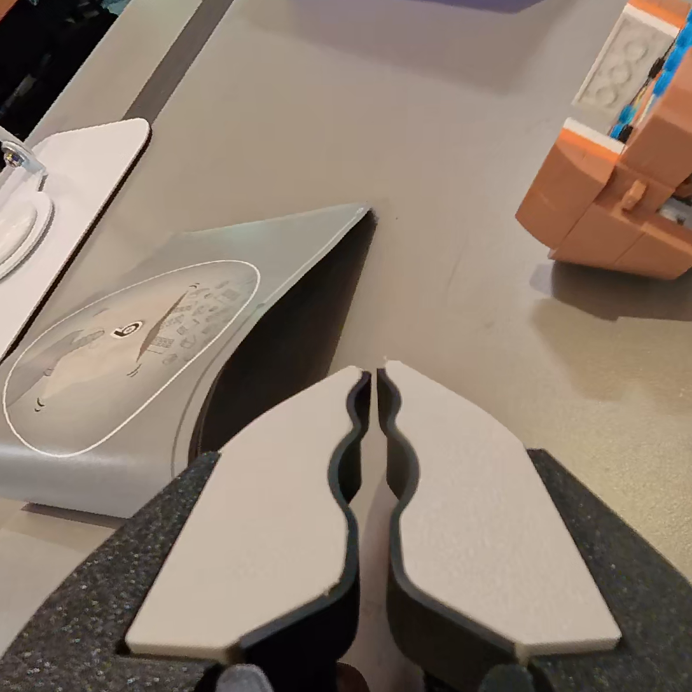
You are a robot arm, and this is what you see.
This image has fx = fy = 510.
The extra depth of point <305, 342> over point <80, 591> is 14.4 centimetres.
Out of point <159, 559> and point <25, 600>, closest to the camera is point <159, 559>.
Point <177, 102> is at a depth of 39.7 centimetres.
The distance from the camera to point <449, 151> comes out to 23.4 centimetres.
The distance between the lens and point <325, 219> is 23.2 centimetres.
The direct distance between point <177, 102> and point <325, 219> works out to 22.8 centimetres.
